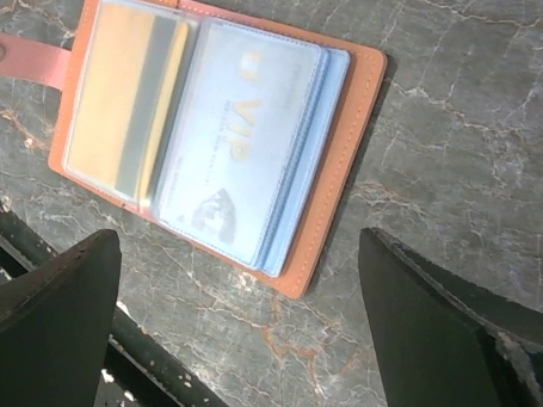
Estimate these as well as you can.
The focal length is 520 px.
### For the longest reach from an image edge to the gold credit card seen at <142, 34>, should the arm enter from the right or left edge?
right

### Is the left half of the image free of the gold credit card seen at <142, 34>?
no

